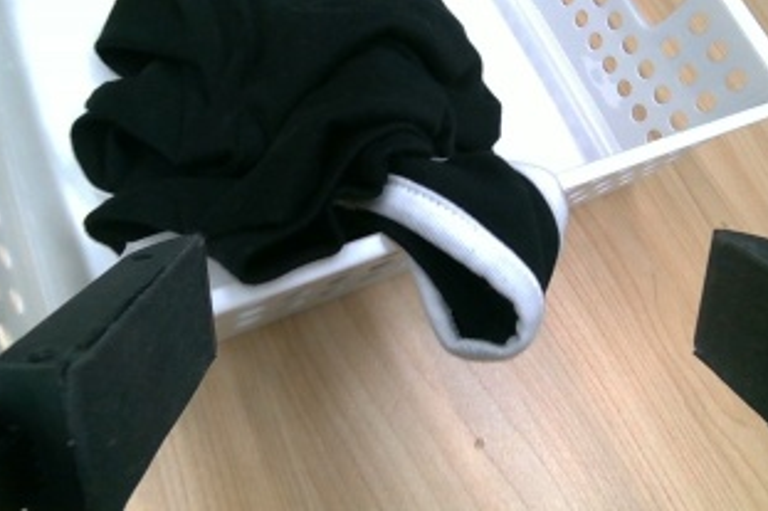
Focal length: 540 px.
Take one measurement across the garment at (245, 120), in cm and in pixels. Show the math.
Physical size ~ 15.5 cm
Endpoints: (72, 131), (498, 105)
Apparent size = sqrt((498 - 72)**2 + (131 - 105)**2) = 427 px
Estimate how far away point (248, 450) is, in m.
0.181
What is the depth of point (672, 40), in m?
0.244
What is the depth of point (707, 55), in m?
0.232
